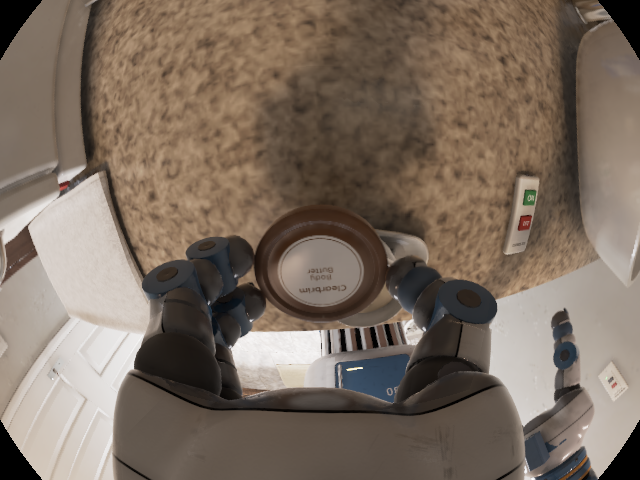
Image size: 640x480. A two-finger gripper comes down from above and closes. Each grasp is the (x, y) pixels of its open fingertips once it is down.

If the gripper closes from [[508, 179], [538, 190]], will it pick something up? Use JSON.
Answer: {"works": true}

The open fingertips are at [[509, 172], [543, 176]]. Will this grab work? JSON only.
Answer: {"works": false, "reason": "off_balance"}

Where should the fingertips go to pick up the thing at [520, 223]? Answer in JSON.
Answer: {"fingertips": [[501, 215], [531, 229]]}

